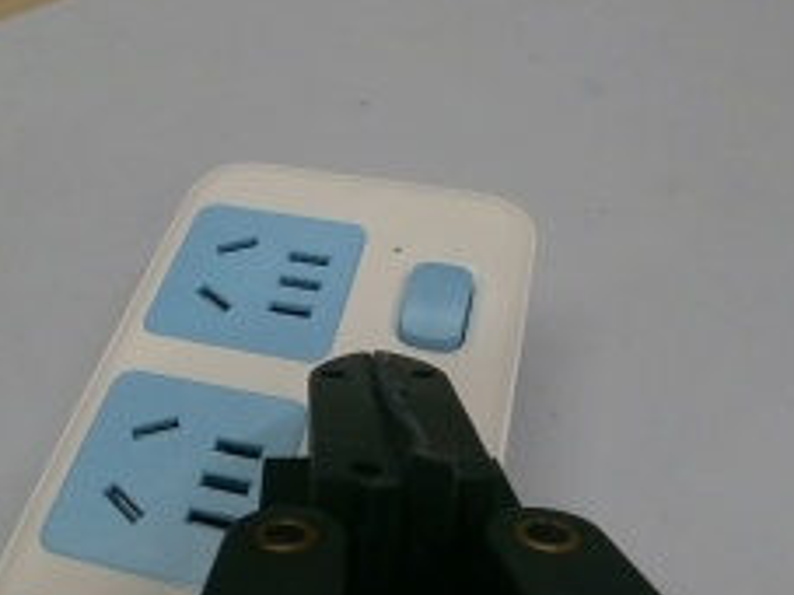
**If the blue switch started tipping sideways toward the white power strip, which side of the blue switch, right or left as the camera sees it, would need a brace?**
left

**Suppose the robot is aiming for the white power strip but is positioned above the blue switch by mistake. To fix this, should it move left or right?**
left

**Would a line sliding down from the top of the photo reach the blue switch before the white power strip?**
yes

